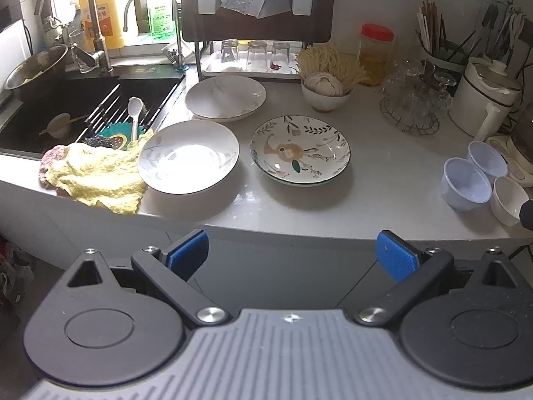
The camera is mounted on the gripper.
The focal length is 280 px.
**Which direction, right or left, gets the leaf-patterned round plate near (296, 150) over to the small bowl near (482, 155)?**
Right.

**For a robot that picked up the white bowl near (508, 196), which way would it carry it to reach the leaf-patterned round plate near (296, 150), left or right in the frame?**
Left.

**Is the 0.09m finger gap wide enough to fit the leaf-patterned round plate near (296, 150)? Return a boolean.**
False

